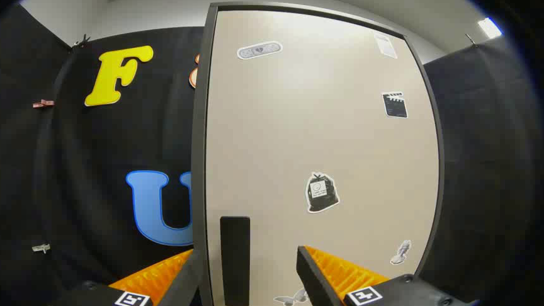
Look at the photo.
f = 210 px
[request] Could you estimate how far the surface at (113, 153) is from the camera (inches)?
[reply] Close to 20.9 inches.
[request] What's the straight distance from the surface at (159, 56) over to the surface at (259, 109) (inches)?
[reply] The distance is about 25.5 inches.
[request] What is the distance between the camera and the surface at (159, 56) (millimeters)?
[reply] Maybe 609 millimeters.
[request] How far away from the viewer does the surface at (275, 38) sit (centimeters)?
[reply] It's 26.4 centimeters away.
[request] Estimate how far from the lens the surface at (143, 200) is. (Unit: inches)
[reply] Roughly 21.4 inches.
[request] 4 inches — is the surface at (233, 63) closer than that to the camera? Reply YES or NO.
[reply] NO
